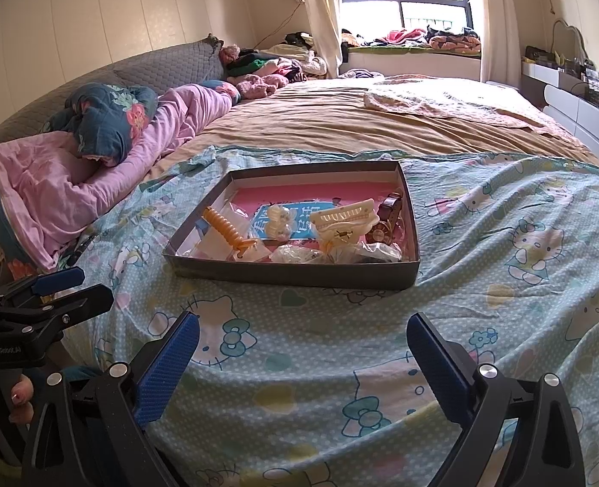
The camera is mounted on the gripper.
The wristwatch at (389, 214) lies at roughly 285 mm from the camera.
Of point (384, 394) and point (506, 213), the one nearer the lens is point (384, 394).
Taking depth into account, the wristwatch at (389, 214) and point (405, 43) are 2947 mm apart.
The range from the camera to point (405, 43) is 2041 mm.
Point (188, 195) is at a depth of 533 mm.
